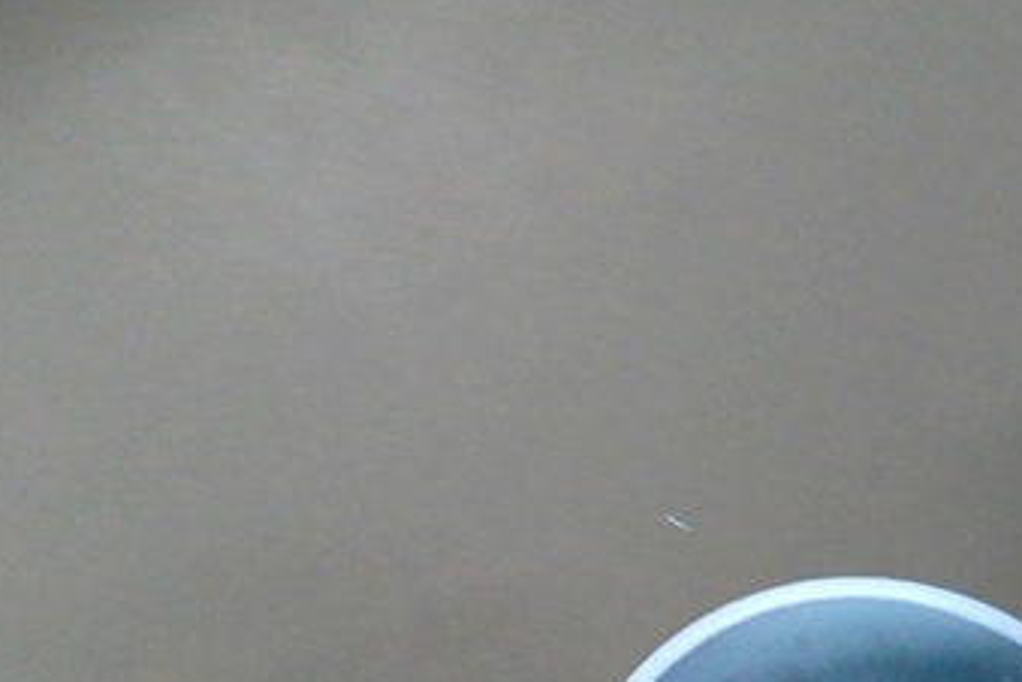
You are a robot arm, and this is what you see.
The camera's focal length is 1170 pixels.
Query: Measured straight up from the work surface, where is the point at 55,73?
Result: about 0.0 centimetres
